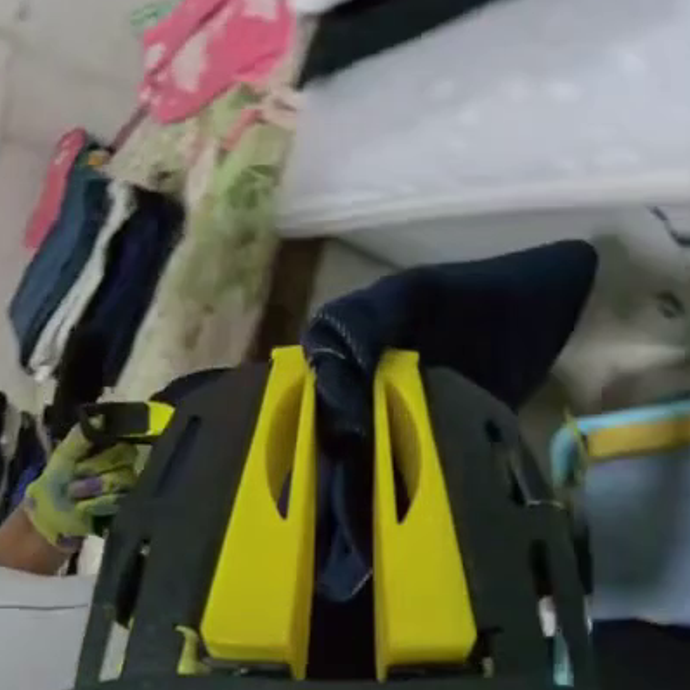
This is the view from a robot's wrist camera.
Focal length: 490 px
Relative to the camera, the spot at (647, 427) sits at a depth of 46 cm.
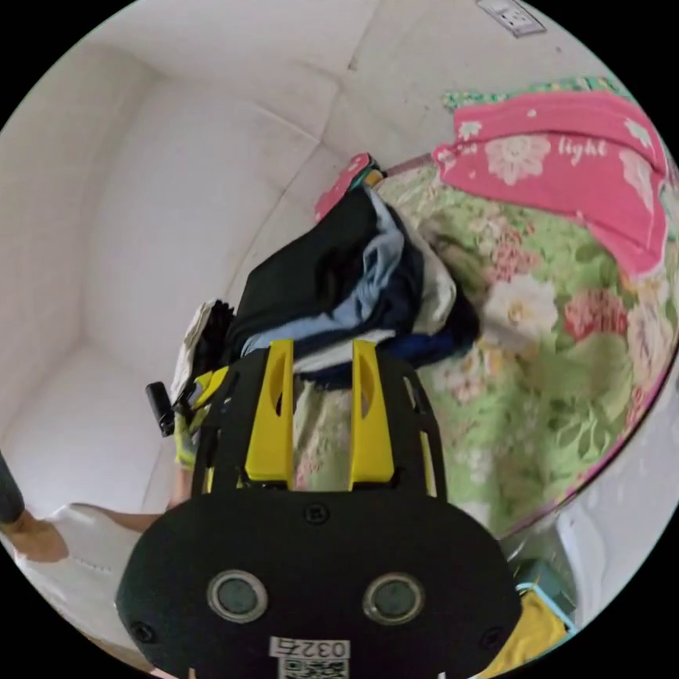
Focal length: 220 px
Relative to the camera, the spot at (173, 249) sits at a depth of 103 cm.
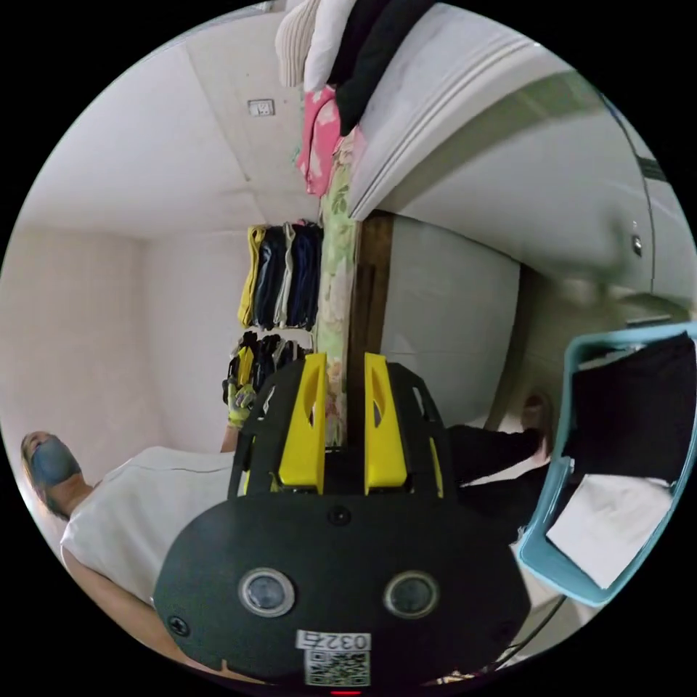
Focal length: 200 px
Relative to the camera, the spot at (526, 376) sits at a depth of 52 cm.
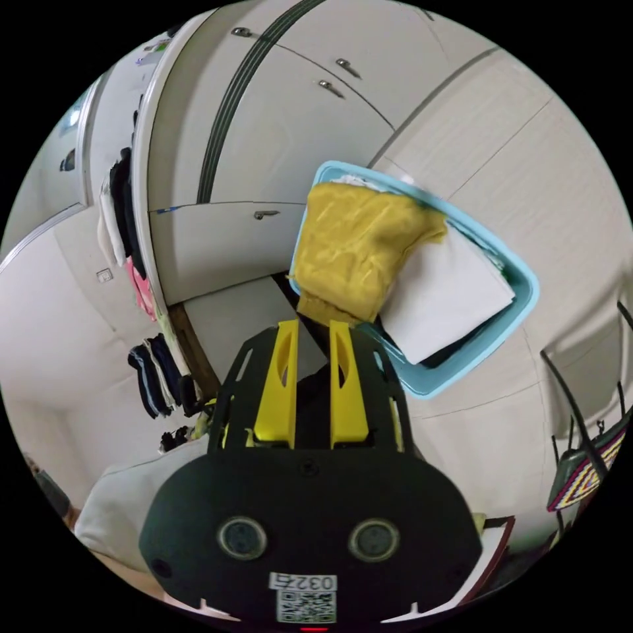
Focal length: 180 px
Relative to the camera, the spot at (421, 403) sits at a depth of 71 cm.
